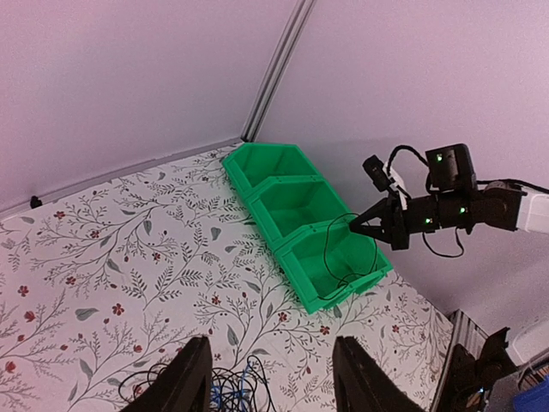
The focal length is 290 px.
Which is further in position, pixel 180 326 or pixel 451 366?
pixel 451 366

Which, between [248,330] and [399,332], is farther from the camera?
[399,332]

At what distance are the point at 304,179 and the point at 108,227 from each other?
37.6 centimetres

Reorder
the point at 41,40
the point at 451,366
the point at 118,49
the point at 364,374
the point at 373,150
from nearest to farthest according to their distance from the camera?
the point at 364,374
the point at 41,40
the point at 118,49
the point at 451,366
the point at 373,150

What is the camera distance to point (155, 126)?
1.776 feet

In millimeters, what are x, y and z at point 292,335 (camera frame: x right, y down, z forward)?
(32, 201, 412)

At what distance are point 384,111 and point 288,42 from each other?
0.925ft

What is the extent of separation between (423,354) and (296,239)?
0.344 metres

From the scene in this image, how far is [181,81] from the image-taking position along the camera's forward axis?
0.512 m

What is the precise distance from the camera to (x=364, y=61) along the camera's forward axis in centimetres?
56.4

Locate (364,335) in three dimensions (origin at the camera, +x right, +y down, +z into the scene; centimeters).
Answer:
(16.2, 23.1, 45.7)

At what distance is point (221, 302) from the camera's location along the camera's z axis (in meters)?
0.409

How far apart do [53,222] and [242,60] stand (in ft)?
1.634

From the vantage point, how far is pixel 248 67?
2.057 feet

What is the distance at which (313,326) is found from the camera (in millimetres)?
436

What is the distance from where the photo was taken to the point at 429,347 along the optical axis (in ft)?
1.574

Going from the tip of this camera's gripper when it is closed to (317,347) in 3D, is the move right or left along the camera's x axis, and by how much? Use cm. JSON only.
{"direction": "right", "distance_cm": 7.0}

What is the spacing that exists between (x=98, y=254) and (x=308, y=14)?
2.170 ft

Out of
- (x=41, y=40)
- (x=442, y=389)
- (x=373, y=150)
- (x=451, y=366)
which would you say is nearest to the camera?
(x=41, y=40)

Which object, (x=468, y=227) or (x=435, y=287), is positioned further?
(x=435, y=287)

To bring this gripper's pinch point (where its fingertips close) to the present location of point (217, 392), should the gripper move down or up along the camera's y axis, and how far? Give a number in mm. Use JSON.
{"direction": "down", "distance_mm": 186}

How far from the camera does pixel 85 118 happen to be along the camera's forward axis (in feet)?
1.311

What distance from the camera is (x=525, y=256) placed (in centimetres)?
46.7

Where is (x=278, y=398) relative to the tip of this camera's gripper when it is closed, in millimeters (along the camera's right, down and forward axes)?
(8, 208, 235)

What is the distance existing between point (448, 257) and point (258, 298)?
0.456 metres

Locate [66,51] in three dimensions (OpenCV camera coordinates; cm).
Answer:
(-28.5, -20.9, 30.0)

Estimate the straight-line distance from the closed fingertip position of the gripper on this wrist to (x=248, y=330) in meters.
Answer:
0.328
